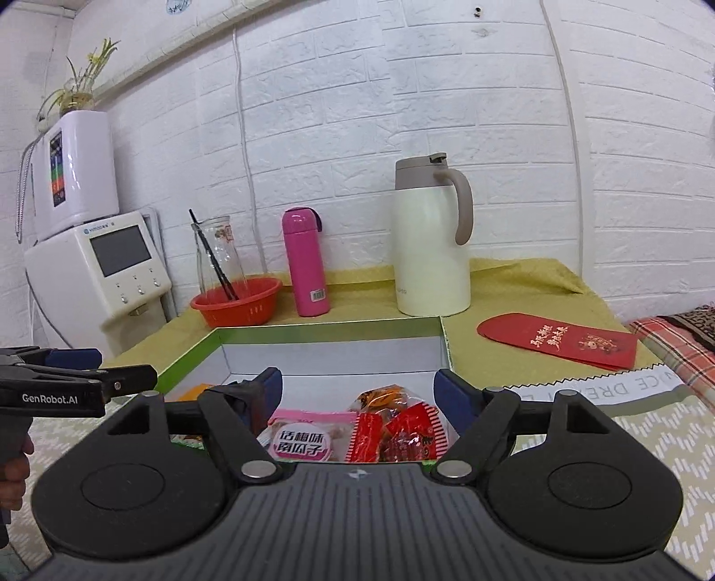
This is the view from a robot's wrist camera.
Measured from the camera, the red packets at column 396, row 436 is 20.5 centimetres away.
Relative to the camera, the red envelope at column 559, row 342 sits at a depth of 37.0 centimetres.
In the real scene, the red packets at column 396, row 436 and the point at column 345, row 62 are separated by 64.1 centimetres, point to point.
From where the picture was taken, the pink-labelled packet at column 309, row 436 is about 22.5 centimetres away.
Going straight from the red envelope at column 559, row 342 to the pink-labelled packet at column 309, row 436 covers 33.0 centimetres.
